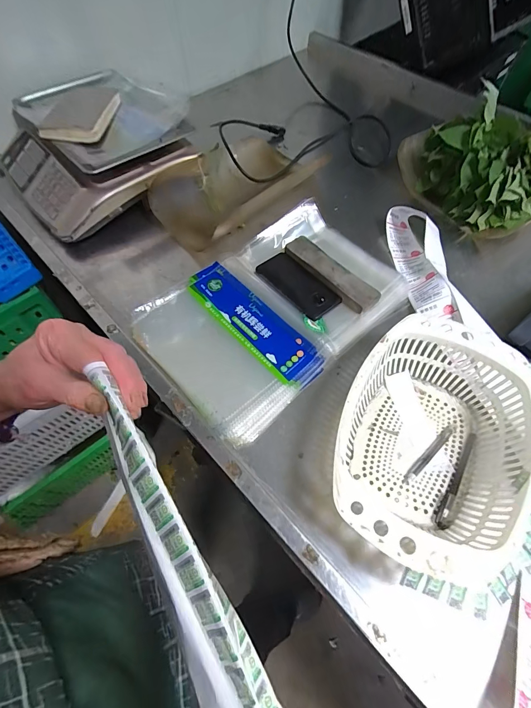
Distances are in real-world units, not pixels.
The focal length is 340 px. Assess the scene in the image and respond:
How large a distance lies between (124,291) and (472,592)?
0.626m

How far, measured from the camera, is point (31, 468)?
2.842 ft

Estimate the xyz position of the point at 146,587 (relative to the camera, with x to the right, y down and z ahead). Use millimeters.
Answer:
(-160, 316, 459)

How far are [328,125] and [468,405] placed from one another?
32.56 inches

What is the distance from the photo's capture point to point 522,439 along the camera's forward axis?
0.415 m

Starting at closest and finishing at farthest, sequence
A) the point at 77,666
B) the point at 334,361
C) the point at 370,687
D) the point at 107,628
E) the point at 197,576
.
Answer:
the point at 197,576
the point at 77,666
the point at 107,628
the point at 334,361
the point at 370,687

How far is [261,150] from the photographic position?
768mm

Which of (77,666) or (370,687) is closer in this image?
(77,666)

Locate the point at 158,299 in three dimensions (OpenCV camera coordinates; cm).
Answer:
(-18.2, -9.3, 57.9)

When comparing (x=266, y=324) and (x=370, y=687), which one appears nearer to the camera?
(x=266, y=324)

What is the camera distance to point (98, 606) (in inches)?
13.33

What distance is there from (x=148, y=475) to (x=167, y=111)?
29.68 inches

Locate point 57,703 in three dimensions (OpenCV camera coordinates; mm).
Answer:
(-129, 217, 210)

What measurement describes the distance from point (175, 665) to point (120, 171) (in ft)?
2.566

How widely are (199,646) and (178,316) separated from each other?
439mm

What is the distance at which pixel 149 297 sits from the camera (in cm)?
59.2

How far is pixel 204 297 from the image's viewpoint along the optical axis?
579mm

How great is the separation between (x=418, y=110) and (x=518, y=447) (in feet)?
3.736

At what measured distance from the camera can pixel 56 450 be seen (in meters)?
0.885

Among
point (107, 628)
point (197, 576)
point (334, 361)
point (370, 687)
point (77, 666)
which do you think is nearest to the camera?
point (197, 576)

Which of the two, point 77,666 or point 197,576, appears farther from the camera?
point 77,666

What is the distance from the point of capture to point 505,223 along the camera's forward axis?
696mm

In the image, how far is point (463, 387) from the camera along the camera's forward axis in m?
0.502
